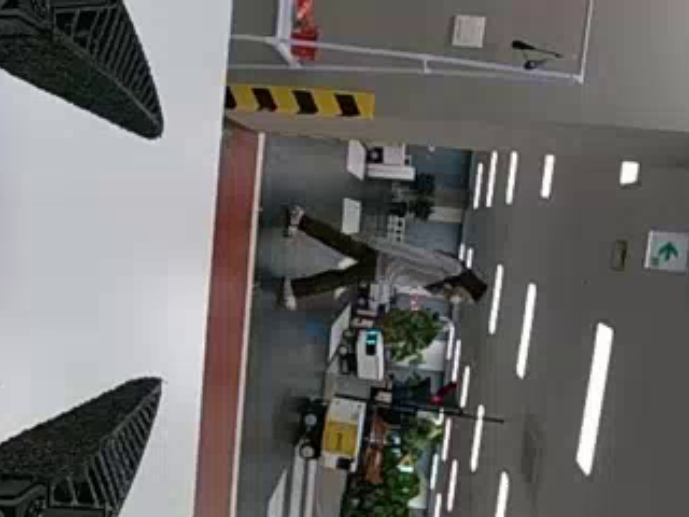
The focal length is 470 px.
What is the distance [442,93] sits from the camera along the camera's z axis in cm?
194.2

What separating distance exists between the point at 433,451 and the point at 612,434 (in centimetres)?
966.7

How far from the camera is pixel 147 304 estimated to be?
1.358ft

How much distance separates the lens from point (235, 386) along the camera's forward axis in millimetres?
3152

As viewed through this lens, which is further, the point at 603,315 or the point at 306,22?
the point at 603,315

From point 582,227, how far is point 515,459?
3.196 m

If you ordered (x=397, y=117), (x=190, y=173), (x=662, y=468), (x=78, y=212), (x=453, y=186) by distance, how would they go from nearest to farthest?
(x=78, y=212)
(x=190, y=173)
(x=397, y=117)
(x=662, y=468)
(x=453, y=186)

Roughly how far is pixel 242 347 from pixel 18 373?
117.21 inches

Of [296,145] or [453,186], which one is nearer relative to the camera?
[296,145]

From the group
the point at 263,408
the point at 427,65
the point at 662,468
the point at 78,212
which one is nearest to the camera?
the point at 78,212

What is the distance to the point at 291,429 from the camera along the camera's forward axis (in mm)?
4932

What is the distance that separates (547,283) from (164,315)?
18.945ft

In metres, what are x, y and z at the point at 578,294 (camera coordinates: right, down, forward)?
(2.291, 0.349, 4.541)

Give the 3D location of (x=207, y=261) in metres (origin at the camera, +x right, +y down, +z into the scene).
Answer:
(-0.153, 0.004, 0.522)

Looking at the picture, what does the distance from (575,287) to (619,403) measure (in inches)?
58.16

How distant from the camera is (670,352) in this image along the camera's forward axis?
285.4 centimetres

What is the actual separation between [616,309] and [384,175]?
5.868 m

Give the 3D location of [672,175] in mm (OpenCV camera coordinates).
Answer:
(2174, -550, 3039)

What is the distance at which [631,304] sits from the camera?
11.231 ft

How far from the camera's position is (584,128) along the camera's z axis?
1.927 metres

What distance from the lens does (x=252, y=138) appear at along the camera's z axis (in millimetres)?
2883

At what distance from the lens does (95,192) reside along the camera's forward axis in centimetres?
33.2

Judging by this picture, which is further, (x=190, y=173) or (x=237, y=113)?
(x=237, y=113)
